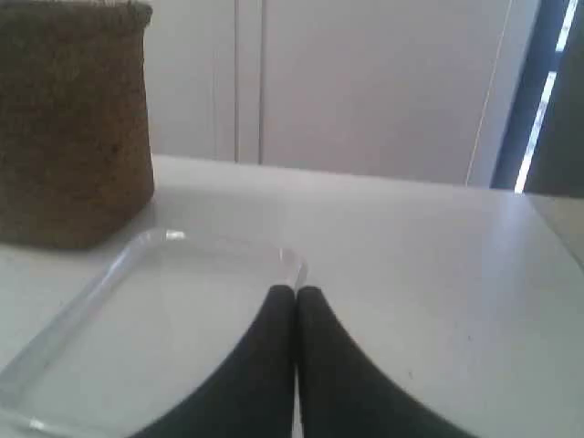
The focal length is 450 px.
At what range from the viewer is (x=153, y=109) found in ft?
3.954

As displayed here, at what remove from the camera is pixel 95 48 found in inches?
15.49

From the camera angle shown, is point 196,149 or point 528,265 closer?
point 528,265

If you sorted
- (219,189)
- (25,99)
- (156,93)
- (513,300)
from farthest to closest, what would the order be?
(156,93), (219,189), (513,300), (25,99)

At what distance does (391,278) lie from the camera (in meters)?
0.496

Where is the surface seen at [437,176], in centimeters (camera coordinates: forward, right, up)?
(119.4, 38.9, 6.2)

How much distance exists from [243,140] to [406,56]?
0.463m

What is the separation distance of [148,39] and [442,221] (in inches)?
34.10

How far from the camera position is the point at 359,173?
1216mm

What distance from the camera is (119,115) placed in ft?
1.495

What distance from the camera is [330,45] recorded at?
1.079 metres

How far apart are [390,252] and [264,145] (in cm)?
72.7

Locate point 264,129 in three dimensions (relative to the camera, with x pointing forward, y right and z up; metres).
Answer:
(1.194, -0.070, 0.188)

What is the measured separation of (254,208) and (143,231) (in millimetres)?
150

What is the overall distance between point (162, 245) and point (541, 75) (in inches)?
37.81

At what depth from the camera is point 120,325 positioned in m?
0.403

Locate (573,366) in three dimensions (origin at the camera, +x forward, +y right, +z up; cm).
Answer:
(39.8, 24.8, -14.6)

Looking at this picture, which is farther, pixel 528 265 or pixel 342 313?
pixel 528 265

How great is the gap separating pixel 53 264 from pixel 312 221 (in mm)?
308

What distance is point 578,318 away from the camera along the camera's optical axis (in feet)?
1.504

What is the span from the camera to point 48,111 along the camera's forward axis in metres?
0.397

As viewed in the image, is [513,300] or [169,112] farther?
[169,112]

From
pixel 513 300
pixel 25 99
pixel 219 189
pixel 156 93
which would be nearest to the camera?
pixel 25 99
